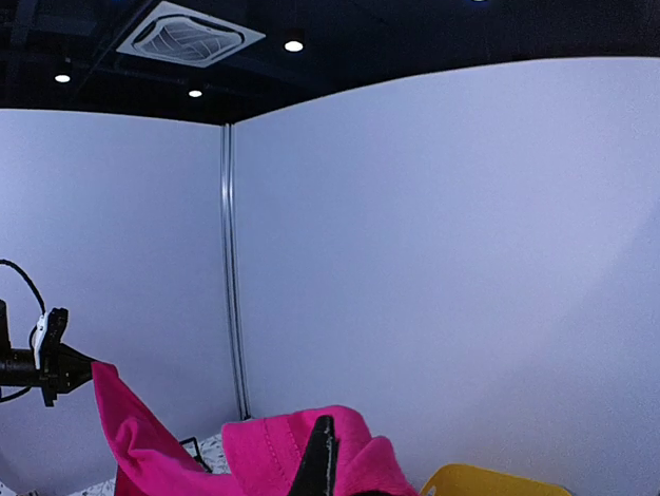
Input: Work out how far the point at (x=302, y=364) is from the camera's viewpoint. Measure in cm. Use a full sentence.
Output: Along the camera's viewing axis, the point at (x=302, y=364) is 92.1 centimeters out.
Input: depth of the point at (x=473, y=284)
Measure in cm. Use a full sentence.
Output: The point at (x=473, y=284) lies at roughly 62.9 centimeters from the camera.
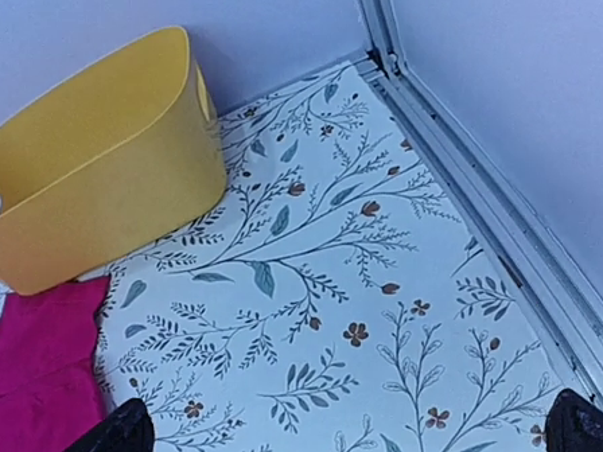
Input: Work out how far the point at (x=596, y=202) is from the camera's viewpoint. Measure in cm. Use a full sentence.
Output: Along the camera's viewing axis, the point at (x=596, y=202) is 23.8 centimeters out.
Input: depth of the point at (x=59, y=71)
Measure in cm. Use a full sentence.
Output: The point at (x=59, y=71) lies at roughly 45.6 centimeters from the camera.
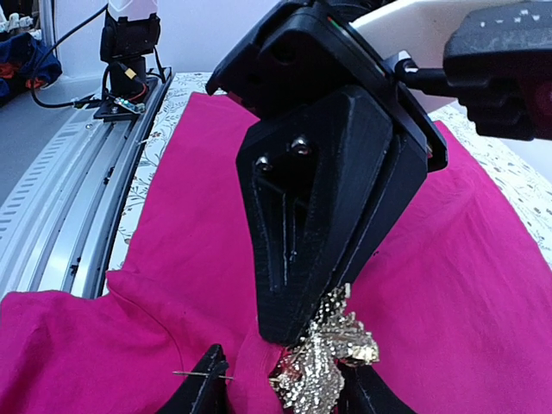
Input: Work out how far the point at (x=344, y=257) is from the camera's viewpoint. Measure in cm. Use a full sentence.
Output: Along the camera's viewing axis, the point at (x=344, y=257) is 8.6 centimeters out.
Input: depth of the point at (x=386, y=172)
Measure in cm. Use a full sentence.
Output: The point at (x=386, y=172) lies at roughly 8.9 centimeters from the camera.
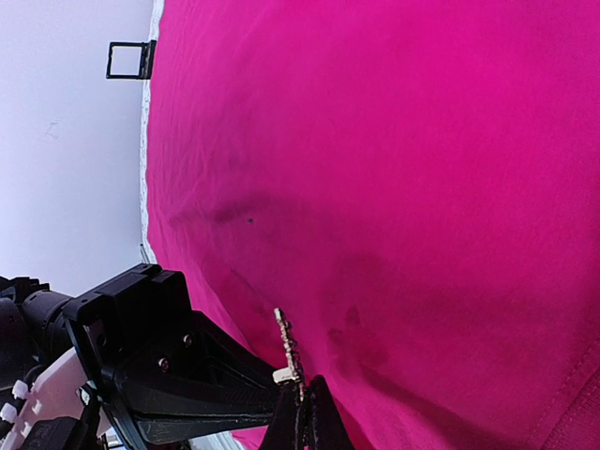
Input: Work out how far the point at (x=98, y=112) is from the camera's viewpoint. Measure in cm. Use a full sentence.
Output: Along the camera's viewing axis, the point at (x=98, y=112) is 56.4 centimeters out.
Input: depth of the point at (x=365, y=92)
Measure in cm. Use a full sentence.
Output: The point at (x=365, y=92) lies at roughly 9.3 centimeters from the camera.
